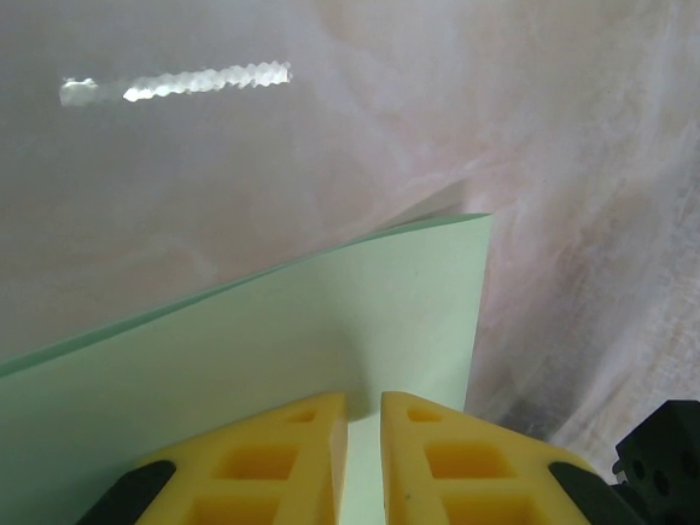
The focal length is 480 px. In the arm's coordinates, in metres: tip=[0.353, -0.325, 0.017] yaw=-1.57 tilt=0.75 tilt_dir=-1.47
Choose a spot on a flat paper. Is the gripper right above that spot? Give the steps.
Flat paper: pixel (280, 332)
Going straight down, the gripper lands at: (355, 408)
Gap right in the image ≈ -0.016 m
Gap up in the image ≈ 0.024 m
Image right, in the arm's axes = (cos(yaw), sin(yaw)) = (cos(-1.57), sin(-1.57)) = (0.001, -1.000)
Image up, in the arm's axes = (-sin(yaw), cos(yaw)) = (1.000, 0.001)
Move = gap right * image right + gap up * image up = -0.016 * (0.001, -1.000) + 0.024 * (1.000, 0.001) = (0.024, 0.016) m
Target = tip + move = (0.353, -0.325) + (0.024, 0.016) = (0.377, -0.309) m
Length of the move = sqrt(0.024^2 + 0.016^2) = 0.029 m
Lined up (within 0.02 m)? 0.029 >= 0.02, so no
